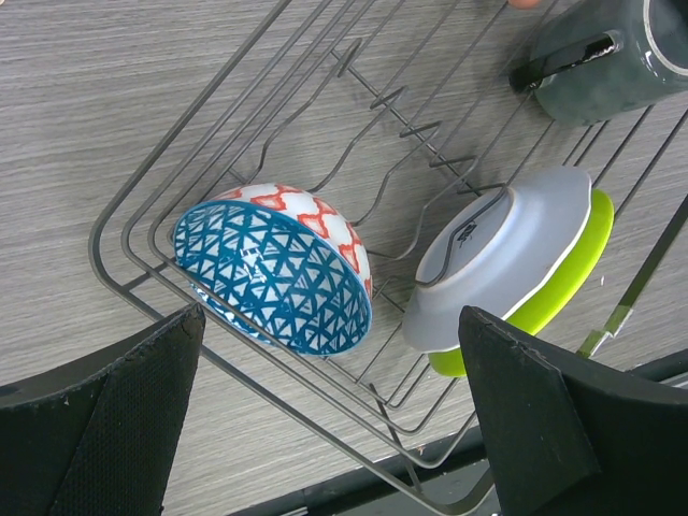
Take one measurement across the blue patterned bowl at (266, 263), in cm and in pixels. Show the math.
Actual size ≈ 11.2 cm
Edge pixels: (188, 211), (365, 334)
Size in the image = √((365 − 188)² + (334 − 211)²) = 216 px
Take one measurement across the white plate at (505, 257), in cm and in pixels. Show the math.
Actual size ≈ 13.7 cm
Edge pixels: (408, 343), (589, 179)
Size in the image = √((589 − 408)² + (343 − 179)²) = 244 px
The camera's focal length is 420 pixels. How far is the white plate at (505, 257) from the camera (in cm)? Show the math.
Depth = focal length × actual size ÷ size in the image = 420 × 13.7 ÷ 244 = 23.6 cm
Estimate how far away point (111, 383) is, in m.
0.086
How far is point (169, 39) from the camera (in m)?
0.278
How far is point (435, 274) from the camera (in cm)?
25.8
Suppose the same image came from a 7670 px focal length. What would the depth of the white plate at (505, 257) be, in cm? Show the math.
Depth = focal length × actual size ÷ size in the image = 7670 × 13.7 ÷ 244 = 430.7 cm
